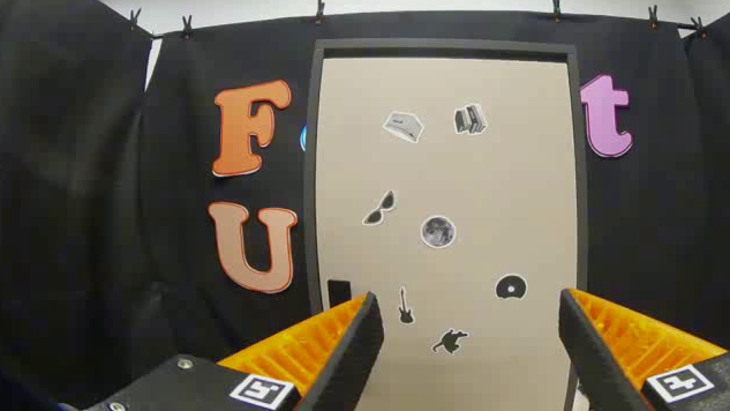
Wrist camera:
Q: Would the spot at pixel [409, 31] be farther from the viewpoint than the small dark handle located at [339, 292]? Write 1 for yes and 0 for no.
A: 1
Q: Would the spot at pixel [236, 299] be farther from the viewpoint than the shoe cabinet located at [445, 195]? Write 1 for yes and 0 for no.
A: 1
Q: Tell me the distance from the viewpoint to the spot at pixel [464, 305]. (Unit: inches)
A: 19.5
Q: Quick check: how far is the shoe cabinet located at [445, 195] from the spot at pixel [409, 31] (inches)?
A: 29.9
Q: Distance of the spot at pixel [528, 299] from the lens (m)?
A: 0.476
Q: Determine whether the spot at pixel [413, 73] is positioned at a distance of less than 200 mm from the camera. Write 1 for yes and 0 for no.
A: 0
